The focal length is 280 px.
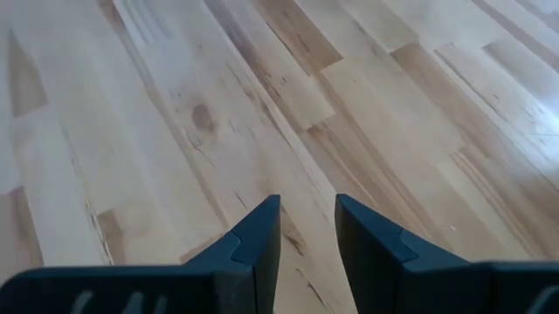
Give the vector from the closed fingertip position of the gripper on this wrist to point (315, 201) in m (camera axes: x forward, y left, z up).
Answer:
(0.124, -0.016, -0.017)

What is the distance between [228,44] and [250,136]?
0.367 feet

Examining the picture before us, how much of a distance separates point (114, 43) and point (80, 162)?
0.444ft

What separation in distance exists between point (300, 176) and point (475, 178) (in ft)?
0.50

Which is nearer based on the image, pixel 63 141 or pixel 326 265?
pixel 326 265

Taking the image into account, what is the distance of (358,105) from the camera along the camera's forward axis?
0.27 meters

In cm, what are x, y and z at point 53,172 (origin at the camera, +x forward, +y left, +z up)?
(23.9, 19.6, -1.2)

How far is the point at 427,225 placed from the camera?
228 millimetres

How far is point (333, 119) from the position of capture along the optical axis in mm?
264

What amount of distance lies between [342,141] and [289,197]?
0.07 metres

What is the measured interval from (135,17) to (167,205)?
0.22m

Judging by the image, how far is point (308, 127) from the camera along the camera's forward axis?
260mm

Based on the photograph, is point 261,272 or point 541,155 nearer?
point 261,272

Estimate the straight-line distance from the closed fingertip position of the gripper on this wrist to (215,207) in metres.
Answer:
0.14

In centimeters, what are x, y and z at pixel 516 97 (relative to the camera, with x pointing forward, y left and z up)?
(27.7, -23.0, 6.1)

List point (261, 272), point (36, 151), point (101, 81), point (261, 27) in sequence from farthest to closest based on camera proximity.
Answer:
1. point (261, 27)
2. point (101, 81)
3. point (36, 151)
4. point (261, 272)

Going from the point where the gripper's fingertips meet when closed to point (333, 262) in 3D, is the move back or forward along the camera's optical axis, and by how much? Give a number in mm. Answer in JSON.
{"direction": "forward", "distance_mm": 106}

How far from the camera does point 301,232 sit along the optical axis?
0.22 metres

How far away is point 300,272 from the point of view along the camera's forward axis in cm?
21.3

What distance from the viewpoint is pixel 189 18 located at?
31.0cm

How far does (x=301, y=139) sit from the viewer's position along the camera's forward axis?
256 mm

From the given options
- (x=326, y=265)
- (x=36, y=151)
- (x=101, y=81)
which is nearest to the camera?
(x=326, y=265)

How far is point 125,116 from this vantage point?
0.26 meters

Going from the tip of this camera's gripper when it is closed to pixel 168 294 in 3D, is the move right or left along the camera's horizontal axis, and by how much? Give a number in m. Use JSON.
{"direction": "left", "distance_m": 0.025}

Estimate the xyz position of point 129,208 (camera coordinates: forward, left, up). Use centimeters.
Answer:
(22.8, 12.5, -4.1)

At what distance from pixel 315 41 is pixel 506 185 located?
0.734 feet

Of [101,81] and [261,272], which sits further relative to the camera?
[101,81]
